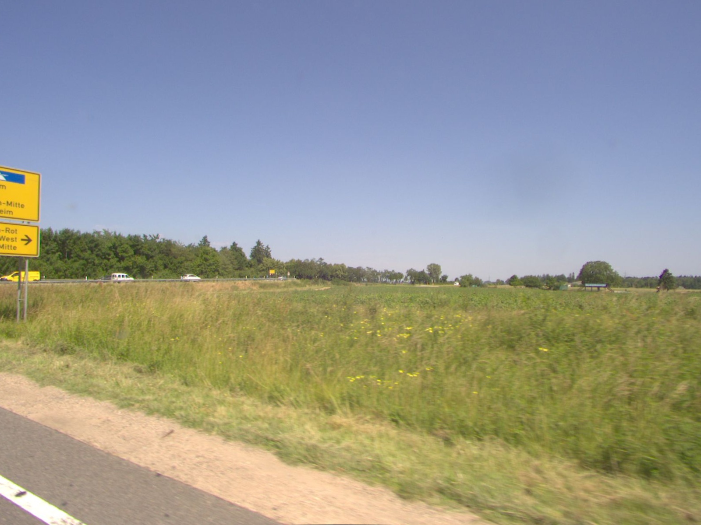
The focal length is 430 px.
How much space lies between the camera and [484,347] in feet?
23.6

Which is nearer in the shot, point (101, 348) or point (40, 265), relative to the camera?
point (101, 348)

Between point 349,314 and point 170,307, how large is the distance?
408 centimetres

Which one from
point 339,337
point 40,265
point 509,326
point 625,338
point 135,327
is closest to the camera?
point 625,338

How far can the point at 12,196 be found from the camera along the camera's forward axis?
11.8 metres

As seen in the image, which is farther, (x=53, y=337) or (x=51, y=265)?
(x=51, y=265)

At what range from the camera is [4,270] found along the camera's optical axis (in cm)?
7064

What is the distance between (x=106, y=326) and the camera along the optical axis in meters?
9.17

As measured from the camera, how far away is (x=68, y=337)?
8.96 m

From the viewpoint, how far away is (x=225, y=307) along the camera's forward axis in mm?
9886

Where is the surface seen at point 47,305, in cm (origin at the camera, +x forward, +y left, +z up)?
(1135, 815, -111)

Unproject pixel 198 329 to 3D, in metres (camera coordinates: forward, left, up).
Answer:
(8.73, 3.12, -1.33)

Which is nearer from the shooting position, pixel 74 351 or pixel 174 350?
pixel 174 350

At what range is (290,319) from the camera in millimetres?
9597

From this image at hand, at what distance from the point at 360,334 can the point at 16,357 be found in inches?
257

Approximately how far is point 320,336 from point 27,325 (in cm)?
754

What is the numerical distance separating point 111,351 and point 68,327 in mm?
2421

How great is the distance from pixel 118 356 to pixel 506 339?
23.5 ft

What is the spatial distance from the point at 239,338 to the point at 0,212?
8.73 metres

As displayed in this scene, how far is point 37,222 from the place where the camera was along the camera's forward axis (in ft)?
41.2

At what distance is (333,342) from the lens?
7711 millimetres

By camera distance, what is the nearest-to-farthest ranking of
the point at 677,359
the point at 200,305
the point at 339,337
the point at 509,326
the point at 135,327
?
the point at 677,359, the point at 509,326, the point at 339,337, the point at 135,327, the point at 200,305

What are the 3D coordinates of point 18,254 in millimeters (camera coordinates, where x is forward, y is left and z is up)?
(13677, 10803, 254)
